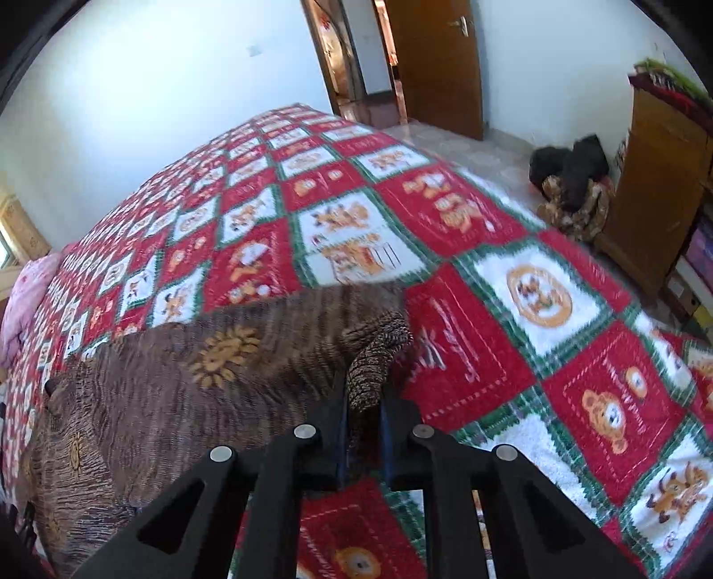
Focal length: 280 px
Tell me which of the bedspread at (490, 276) and the surface at (435, 466) is more distant from the lens. Reply in plain English. -> Between the bedspread at (490, 276) and the surface at (435, 466), the object deeper in the scene is the bedspread at (490, 276).
Work out how far the surface at (486, 147) is from the surface at (303, 88). Give it in m. Reply in plain English. -> As the crow flies, the surface at (486, 147) to the surface at (303, 88) is 1.435 metres.
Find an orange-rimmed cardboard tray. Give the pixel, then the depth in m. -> I can't find the orange-rimmed cardboard tray in this picture.
I'm wondering how far the surface at (421, 325) is from the surface at (472, 328). Give it in m. Reply in plain English. -> The surface at (421, 325) lies at a distance from the surface at (472, 328) of about 0.030 metres.
